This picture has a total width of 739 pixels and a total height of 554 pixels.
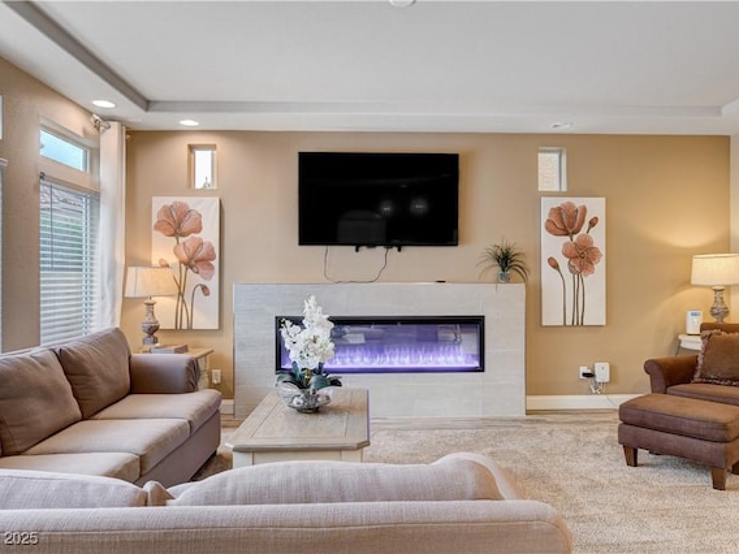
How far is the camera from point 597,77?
3421 mm

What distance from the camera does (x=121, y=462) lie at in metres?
2.08

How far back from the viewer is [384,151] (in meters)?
4.51

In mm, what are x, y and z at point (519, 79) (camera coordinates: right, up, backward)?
(1103, 1444, -3480)

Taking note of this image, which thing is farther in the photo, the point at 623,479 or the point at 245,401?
the point at 245,401

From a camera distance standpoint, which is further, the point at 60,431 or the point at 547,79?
the point at 547,79

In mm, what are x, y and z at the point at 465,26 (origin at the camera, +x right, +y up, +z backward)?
(551, 1440, -2739)

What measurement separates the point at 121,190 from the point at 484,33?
10.7 feet

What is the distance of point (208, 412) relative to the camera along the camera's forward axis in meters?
3.05

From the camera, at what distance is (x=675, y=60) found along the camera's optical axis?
314 cm

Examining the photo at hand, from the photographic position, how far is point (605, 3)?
8.16 feet

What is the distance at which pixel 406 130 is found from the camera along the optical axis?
4446 millimetres

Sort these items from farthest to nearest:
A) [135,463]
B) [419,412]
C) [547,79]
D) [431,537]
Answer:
[419,412] > [547,79] > [135,463] > [431,537]

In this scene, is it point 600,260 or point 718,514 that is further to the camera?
point 600,260

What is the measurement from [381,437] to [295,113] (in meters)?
2.73

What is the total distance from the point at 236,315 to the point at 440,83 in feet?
8.45

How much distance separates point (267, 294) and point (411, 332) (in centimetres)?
135

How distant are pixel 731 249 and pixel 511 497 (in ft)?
15.4

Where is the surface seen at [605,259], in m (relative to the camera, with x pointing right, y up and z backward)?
(2.26, 0.17, -4.52)

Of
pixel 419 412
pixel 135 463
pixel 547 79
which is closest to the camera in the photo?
pixel 135 463

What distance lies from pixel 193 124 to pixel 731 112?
4.59m

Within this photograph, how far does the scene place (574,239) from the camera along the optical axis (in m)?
4.50

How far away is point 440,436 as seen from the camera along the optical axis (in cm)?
380
